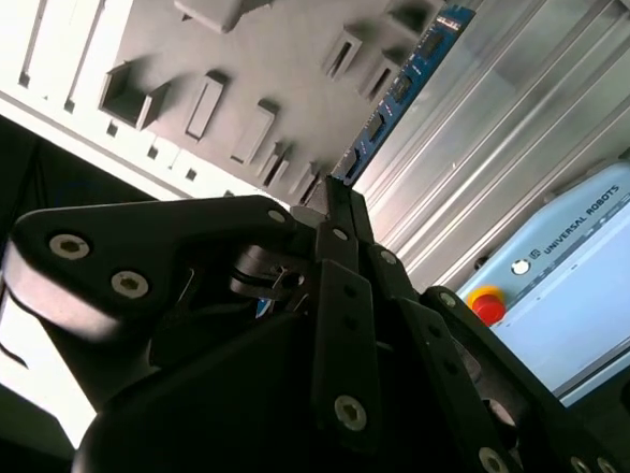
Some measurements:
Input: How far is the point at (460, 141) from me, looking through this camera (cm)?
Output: Somewhere near 37.7 centimeters.
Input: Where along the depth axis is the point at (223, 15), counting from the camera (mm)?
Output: Its depth is about 199 millimeters.
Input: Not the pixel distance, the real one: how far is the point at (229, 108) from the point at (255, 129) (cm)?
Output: Looks like 3.0 centimeters.
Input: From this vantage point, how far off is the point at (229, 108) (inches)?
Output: Roughly 14.2 inches.
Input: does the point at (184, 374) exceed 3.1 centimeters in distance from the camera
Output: yes
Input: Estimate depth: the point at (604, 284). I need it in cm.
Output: I'd estimate 42.6 centimeters.
